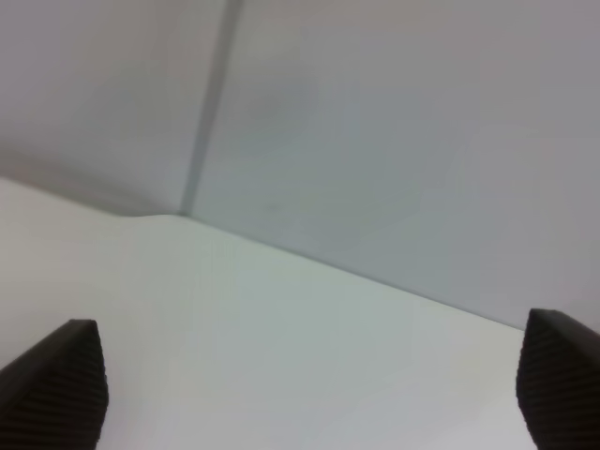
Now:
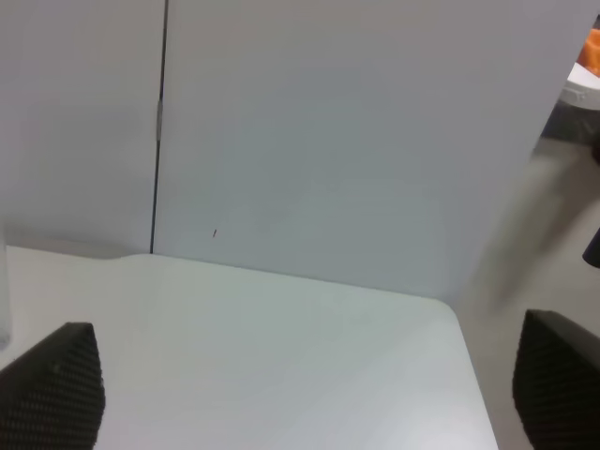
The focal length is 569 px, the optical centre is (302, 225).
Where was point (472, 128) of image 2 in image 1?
out of view
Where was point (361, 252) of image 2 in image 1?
[444, 243]
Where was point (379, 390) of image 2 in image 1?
out of view
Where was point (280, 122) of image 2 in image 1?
[361, 41]
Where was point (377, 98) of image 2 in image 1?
[530, 21]
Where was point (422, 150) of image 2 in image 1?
[580, 113]
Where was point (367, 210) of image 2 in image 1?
[468, 189]
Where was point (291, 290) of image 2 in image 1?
[337, 281]
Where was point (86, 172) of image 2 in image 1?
[64, 81]
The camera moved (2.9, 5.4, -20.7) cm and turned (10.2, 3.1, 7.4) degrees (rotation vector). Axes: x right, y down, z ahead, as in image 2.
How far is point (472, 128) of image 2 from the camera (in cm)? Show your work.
Match in image 1: out of view, so can't triangulate
Estimated depth ≈ 59.0 cm
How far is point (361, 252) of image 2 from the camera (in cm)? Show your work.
Match in image 1: (444, 243)
Lens distortion: small
Without the rotation = (444, 243) rotated by (-10.2, -3.1, -7.4) degrees = (422, 328)
Disparity in y = 328 - 252 = 76 px
Pixels from centre = 328 - 225 = 103 px
Depth = (focal length × move down - pixels from centre × move ahead) / disparity = (569 × 5.4 - 103 × (-20.7)) / 76 = (3072.6 - (-2132.1)) / 76 = 5204.7 / 76 = 68.5 cm
